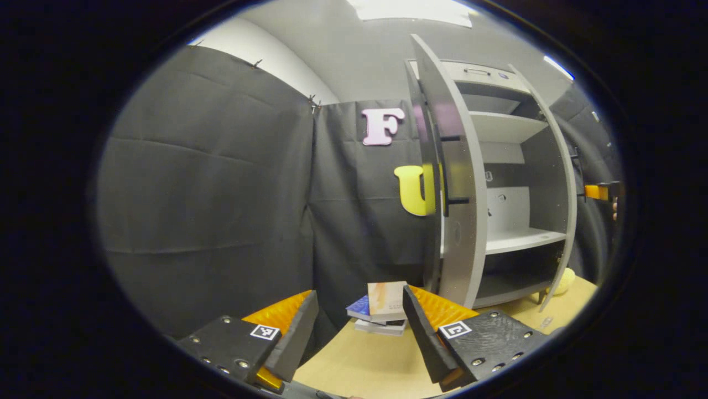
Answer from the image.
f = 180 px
<question>depth of point (338,277)
(Unit: millimetres) Use a full sentence.</question>
<answer>The range from the camera to point (338,277) is 1034 mm.</answer>
<question>Depth reading at point (233,139)? (Unit: millimetres) Use a full sentence.</question>
<answer>Point (233,139) has a depth from the camera of 615 mm.</answer>
<question>What's nearer the camera in this picture, point (360,301) or point (306,257)? Use a full sentence.</question>
<answer>Looking at point (360,301) and point (306,257), what sits nearer the lens is point (360,301).</answer>
<question>Would point (381,162) be more than 600 mm from the camera in this shot?</question>
<answer>Yes.</answer>
<question>Next: point (319,259) or point (293,290), which is closer to the camera? Use a full sentence.</question>
<answer>In the depth comparison of point (319,259) and point (293,290), the closer one is point (293,290).</answer>
